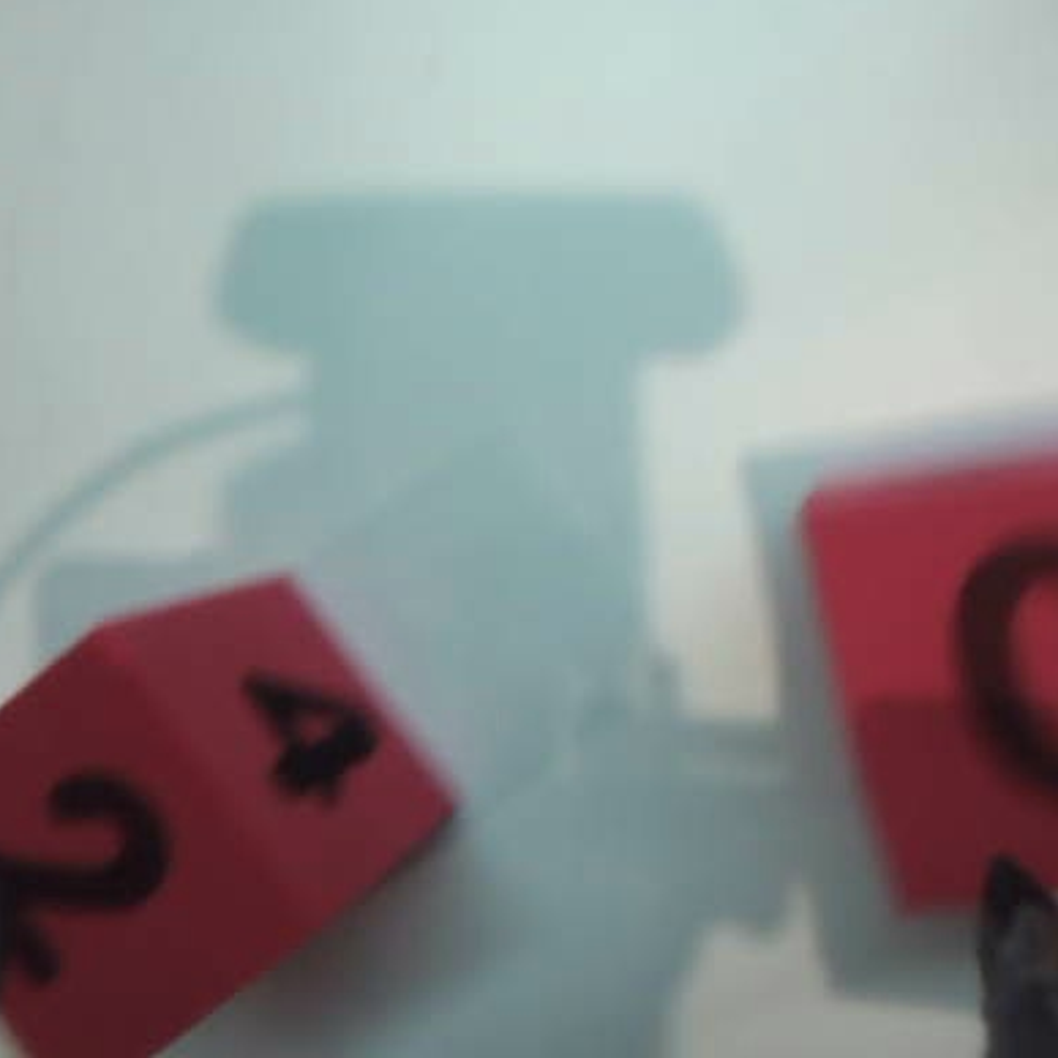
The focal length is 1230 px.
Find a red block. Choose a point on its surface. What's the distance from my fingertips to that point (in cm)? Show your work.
Where the fingertips would meet: pixel (485, 903), depth ≈ 9.5 cm
Red block: pixel (197, 783), depth ≈ 16.2 cm
Forward = object depth - fingertip depth = 16.2 - 9.5 = 6.7 cm
Right of the fingertips ≈ -4.4 cm
Down from the fingertips ≈ 1.1 cm
Straight-line distance = √(forward² + right² + down²) = √(6.7² + (-4.4)² + 1.1²) = 8.1 cm
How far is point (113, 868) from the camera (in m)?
0.165
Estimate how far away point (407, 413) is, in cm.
21.0
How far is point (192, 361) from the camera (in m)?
0.219
